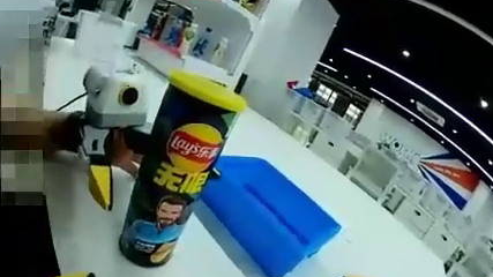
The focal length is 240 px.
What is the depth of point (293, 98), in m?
2.827
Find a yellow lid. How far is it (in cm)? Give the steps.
Location: (201, 88)
Edges: (169, 74), (245, 106)
Size in pixels = sqrt((245 - 169)^2 + (106 - 74)^2) = 82 px
True size ≈ 6.3 cm
Distance = focal length * true size / size in pixels = 240 * 6.3 / 82 = 18.4 cm
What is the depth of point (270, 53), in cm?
278.8
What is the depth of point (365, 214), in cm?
74.0
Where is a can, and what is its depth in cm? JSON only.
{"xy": [199, 111], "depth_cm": 17.2}
